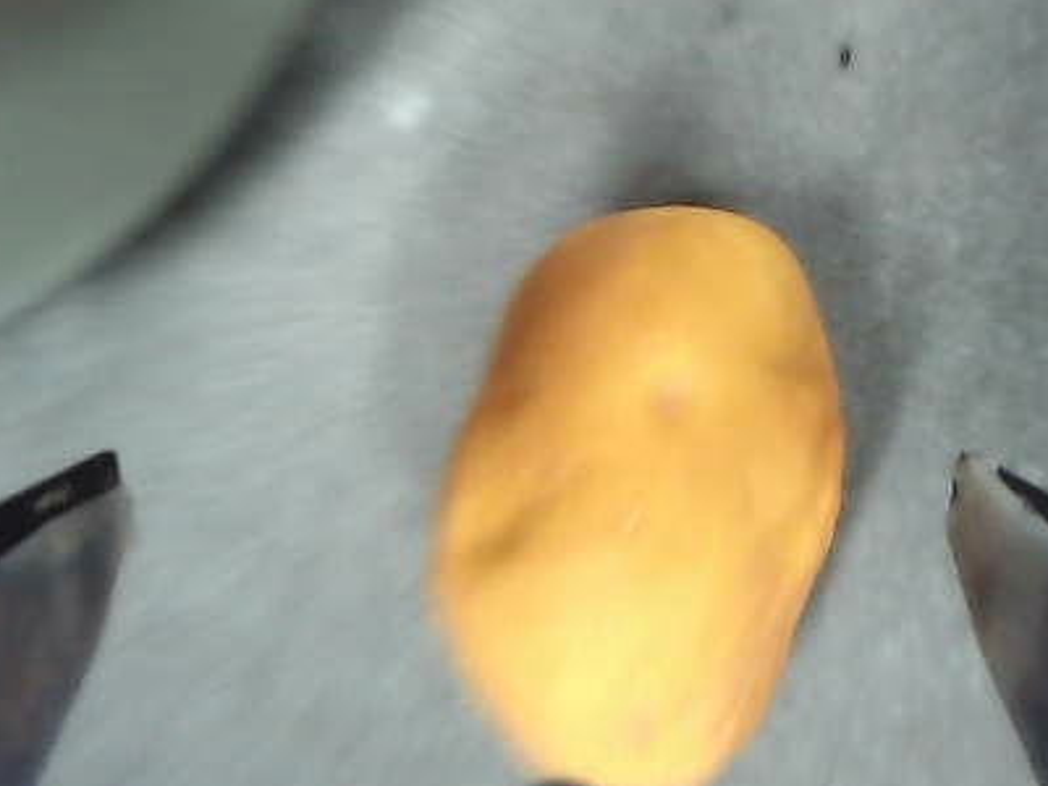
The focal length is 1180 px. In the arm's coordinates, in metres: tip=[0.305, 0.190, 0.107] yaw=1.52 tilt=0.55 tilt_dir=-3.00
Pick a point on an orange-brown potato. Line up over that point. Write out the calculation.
Orange-brown potato: pixel (643, 483)
Going straight down, the gripper lands at: (572, 477)
Gap right in the image: about 0.010 m
Gap up in the image: about 0.000 m
Image right, in the arm's axes = (cos(yaw), sin(yaw)) = (cos(1.52), sin(1.52)) = (0.051, 0.999)
Image up, in the arm's axes = (-sin(yaw), cos(yaw)) = (-0.999, 0.051)
Move = gap right * image right + gap up * image up = 0.010 * (0.051, 0.999) + 0.000 * (-0.999, 0.051) = (0.001, 0.010) m
Target = tip + move = (0.305, 0.190) + (0.001, 0.010) = (0.306, 0.200) m
Distance to move = sqrt(0.001^2 + 0.010^2) = 0.010 m
Lined up already (within 0.02 m)? 0.010 < 0.02, so yes
